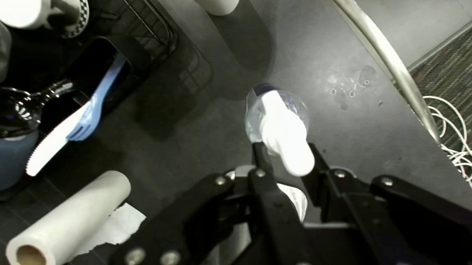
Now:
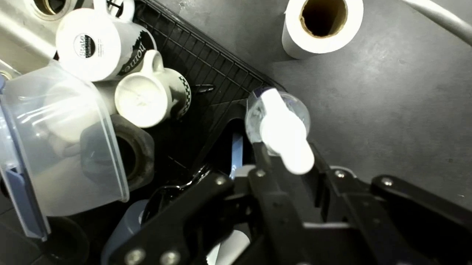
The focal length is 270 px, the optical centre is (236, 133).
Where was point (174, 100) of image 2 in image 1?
[54, 8]
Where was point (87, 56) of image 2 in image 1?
out of view
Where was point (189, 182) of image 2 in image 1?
[42, 92]
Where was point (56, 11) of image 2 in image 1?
out of view
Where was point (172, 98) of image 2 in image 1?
[52, 4]
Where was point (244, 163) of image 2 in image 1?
[112, 93]
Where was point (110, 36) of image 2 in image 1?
out of view
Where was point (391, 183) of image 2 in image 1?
on the gripper
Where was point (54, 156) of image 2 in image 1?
out of view
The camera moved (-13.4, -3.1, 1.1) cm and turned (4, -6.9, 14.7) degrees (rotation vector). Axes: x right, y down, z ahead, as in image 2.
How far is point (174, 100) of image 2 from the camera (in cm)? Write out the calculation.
In image 1: (54, 8)
Lens distortion: small
Corrected for the turn = (54, 8) rotated by (-4, 6.9, -14.7) degrees = (81, 79)
Disparity in x = 81 - 174 = -93 px
Pixels from centre = 81 - 236 = -155 px
Depth = (focal length × move right - pixels from centre × move ahead) / disparity = (270 × (-13.4) - (-155) × 1.1) / (-93) = (-3618 - (-170.5)) / (-93) = -3447.5 / (-93) = 37.1 cm
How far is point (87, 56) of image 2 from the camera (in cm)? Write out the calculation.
In image 1: out of view, so can't triangulate
Depth by eye ≈ 33.5 cm
